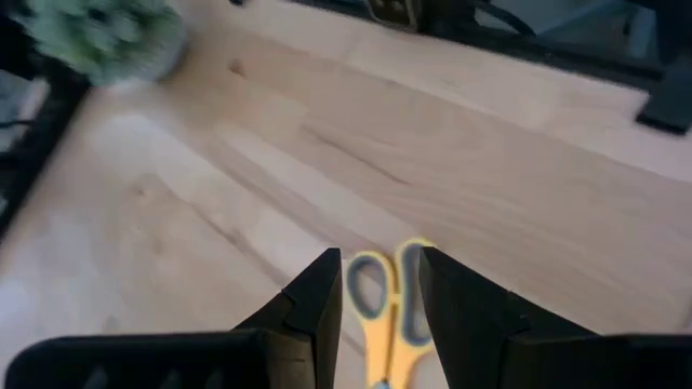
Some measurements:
How far left or right should I steer the arm to line up with the green spiky plant ball at column 116, row 38? 22.8 centimetres to the left.
What move do the gripper fingers need, in their own frame, to reach the scissors at column 395, row 347? 1.9 centimetres to the right, 10.7 centimetres down and 7.7 centimetres forward.
Is it an upward or downward move in the gripper's image to point at the green spiky plant ball at column 116, row 38? Up.
fingertips to the green spiky plant ball at column 116, row 38, forward component along the tool axis only? 25.7 centimetres.
